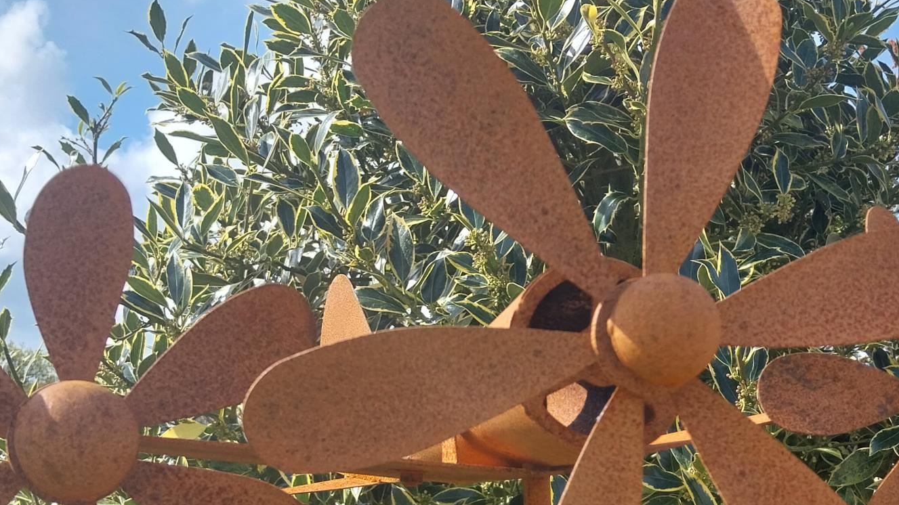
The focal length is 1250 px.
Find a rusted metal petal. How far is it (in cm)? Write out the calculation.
Location: (399, 390)
Endpoints: (246, 430), (589, 346)
Span in pixels = sqrt((589 - 246)^2 + (430 - 346)^2) = 353 px
Actual span ≈ 20.0 cm
Depth = focal length * actual span / span in pixels = 1250 * 20.0 / 353 = 70.8 cm
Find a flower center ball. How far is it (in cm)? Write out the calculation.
Location: (74, 441)
Endpoints: (8, 453), (138, 430)
Span in pixels = sqrt((138 - 8)^2 + (453 - 430)^2) = 132 px
Actual span ≈ 8.5 cm
Depth = focal length * actual span / span in pixels = 1250 * 8.5 / 132 = 80.5 cm
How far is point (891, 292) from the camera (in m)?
0.85
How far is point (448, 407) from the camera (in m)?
0.72
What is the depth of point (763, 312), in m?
0.83
